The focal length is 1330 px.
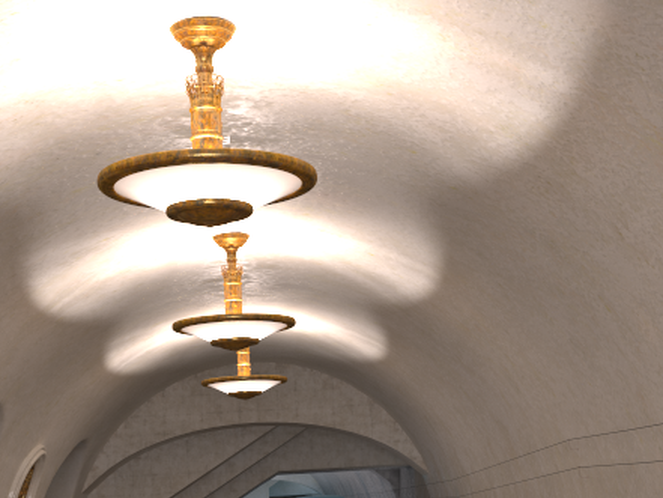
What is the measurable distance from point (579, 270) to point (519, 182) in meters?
0.85

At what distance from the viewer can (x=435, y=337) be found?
42.6 feet

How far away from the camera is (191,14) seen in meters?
6.22

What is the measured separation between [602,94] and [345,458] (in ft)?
57.2

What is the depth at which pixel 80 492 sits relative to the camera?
19912 mm

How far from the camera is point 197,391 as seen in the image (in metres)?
20.4

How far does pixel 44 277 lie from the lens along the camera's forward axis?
404 inches

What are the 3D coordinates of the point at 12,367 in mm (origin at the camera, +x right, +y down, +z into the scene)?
(-2797, 1050, 11888)

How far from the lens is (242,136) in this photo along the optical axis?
8227mm

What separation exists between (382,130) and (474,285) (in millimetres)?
2782

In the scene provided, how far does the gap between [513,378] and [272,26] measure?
19.5ft

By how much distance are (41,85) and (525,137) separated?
2.43 m

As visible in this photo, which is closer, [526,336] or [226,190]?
[226,190]

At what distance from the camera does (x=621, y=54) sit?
212 inches

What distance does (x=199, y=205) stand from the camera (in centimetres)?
603

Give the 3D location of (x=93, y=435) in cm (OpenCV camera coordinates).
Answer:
(-328, 259, 1861)

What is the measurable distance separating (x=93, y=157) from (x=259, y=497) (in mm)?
50645

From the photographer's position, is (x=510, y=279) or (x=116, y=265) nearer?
(x=510, y=279)

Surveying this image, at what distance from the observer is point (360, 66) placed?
678 centimetres

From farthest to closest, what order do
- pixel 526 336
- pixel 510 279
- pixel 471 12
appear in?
pixel 526 336
pixel 510 279
pixel 471 12

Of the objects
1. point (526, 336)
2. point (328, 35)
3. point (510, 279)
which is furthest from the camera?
point (526, 336)

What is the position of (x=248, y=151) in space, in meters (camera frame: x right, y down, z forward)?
(-0.35, -0.42, 5.81)

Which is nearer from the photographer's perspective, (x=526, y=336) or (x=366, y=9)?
(x=366, y=9)
